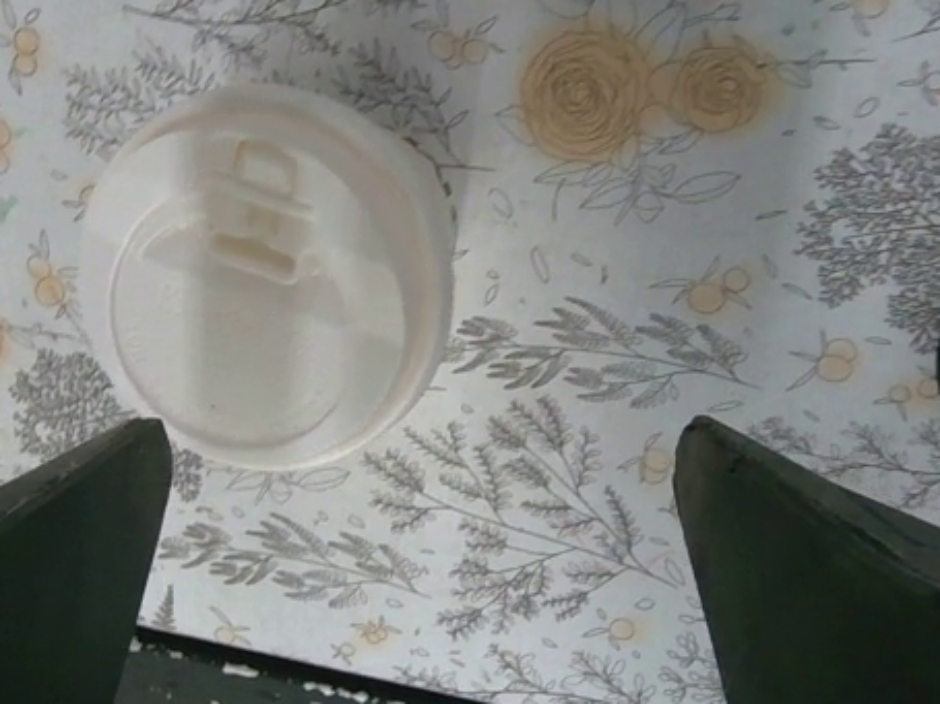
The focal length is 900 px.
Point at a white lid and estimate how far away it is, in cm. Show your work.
Pixel: (269, 232)
Edge pixels: (248, 467), (283, 87)
Size in the image = sqrt((283 - 248)^2 + (467 - 87)^2) = 382 px
True size: about 8.6 cm
Distance = focal length * true size / size in the image = 900 * 8.6 / 382 = 20.3 cm
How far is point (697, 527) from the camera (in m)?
0.137
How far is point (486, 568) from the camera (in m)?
0.337
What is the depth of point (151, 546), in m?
0.145
